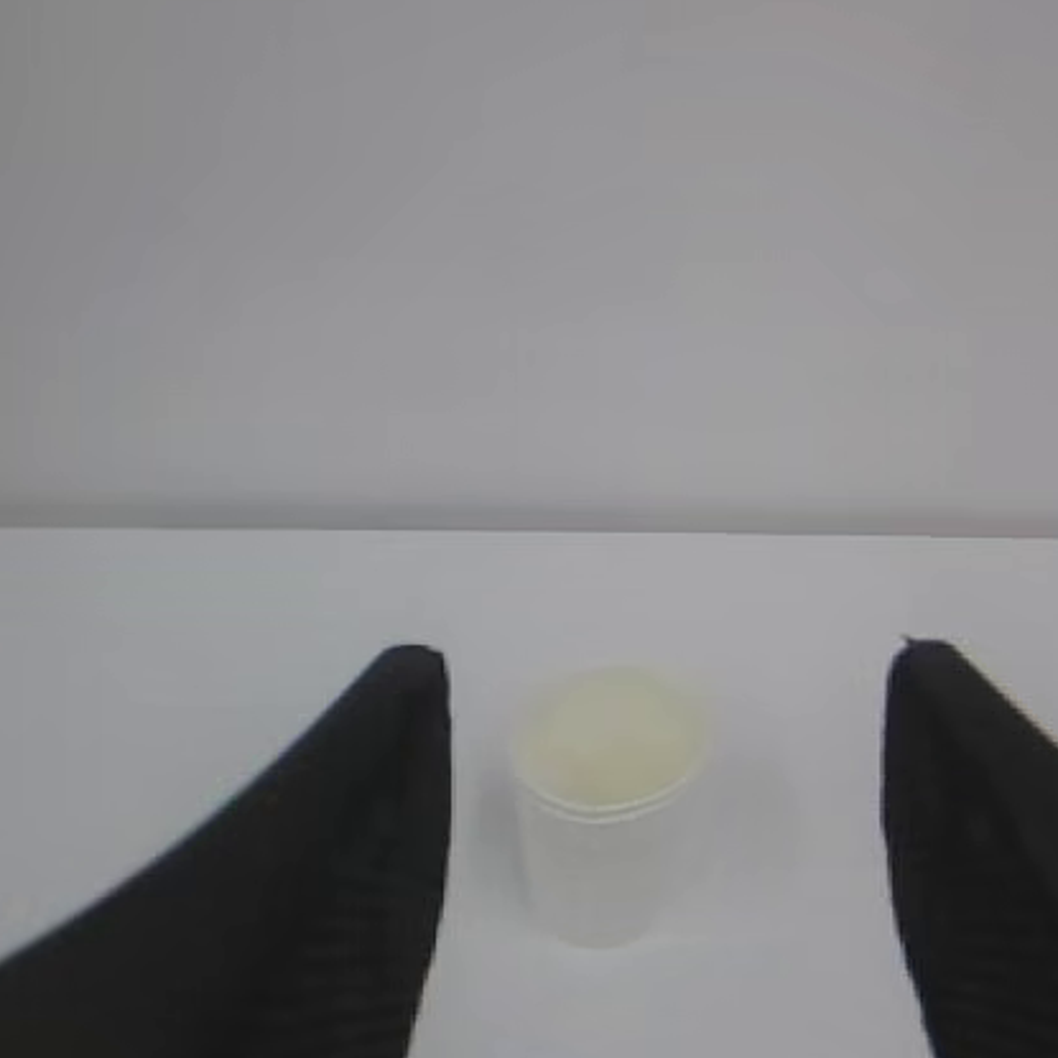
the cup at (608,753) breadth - 5.8 centimetres
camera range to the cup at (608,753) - 46.8 centimetres
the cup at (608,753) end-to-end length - 9.9 centimetres
